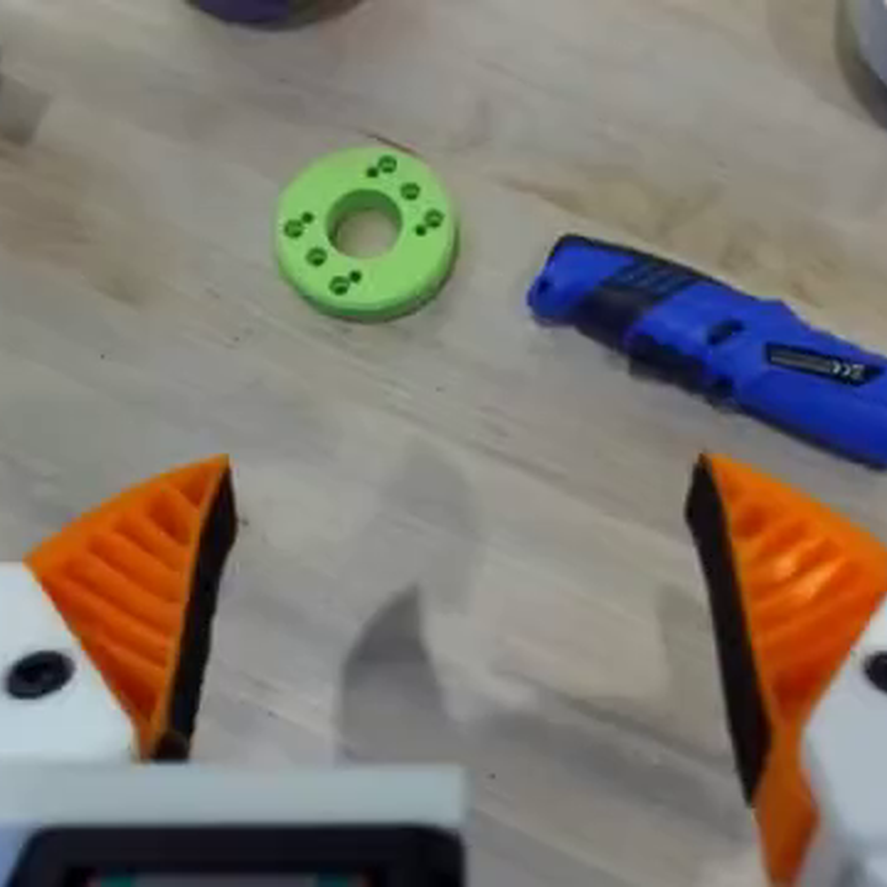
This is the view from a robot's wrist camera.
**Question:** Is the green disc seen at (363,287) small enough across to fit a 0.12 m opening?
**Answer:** Yes.

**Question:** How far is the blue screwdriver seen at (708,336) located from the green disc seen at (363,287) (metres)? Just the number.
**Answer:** 0.163

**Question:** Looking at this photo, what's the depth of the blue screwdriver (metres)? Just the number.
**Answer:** 0.407

